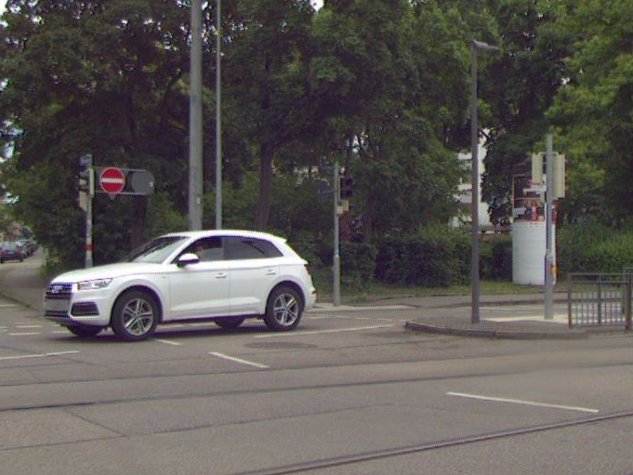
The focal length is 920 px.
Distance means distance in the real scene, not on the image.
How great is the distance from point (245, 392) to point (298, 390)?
1.64 feet

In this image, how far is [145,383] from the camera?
9192mm

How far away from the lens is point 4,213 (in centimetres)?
4020

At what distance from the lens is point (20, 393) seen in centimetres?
865

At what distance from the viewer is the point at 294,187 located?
37022 mm

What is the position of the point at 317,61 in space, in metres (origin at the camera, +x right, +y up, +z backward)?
(0.03, 3.68, -19.95)

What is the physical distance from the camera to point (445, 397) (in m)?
8.55

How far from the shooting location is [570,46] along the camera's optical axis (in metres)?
38.9

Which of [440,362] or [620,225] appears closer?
[440,362]

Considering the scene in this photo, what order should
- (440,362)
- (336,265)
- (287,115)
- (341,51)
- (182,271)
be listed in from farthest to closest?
(336,265)
(287,115)
(341,51)
(182,271)
(440,362)

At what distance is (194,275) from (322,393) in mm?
6254

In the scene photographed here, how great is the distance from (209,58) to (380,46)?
7.93 m

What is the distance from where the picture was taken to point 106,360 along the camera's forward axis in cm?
1077

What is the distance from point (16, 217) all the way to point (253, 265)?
28.5 meters

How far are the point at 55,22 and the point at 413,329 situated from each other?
15.1 meters

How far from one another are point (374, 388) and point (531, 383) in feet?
5.74

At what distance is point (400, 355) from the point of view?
11.4 metres

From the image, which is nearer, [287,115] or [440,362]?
[440,362]

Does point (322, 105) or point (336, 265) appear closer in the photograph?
point (322, 105)

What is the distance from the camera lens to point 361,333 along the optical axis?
13742 millimetres

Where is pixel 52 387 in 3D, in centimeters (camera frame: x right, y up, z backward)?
(-256, -139, -887)

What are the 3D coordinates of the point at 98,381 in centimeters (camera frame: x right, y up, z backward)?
(-221, -139, -924)

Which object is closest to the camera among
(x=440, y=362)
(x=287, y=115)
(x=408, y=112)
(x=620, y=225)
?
(x=440, y=362)
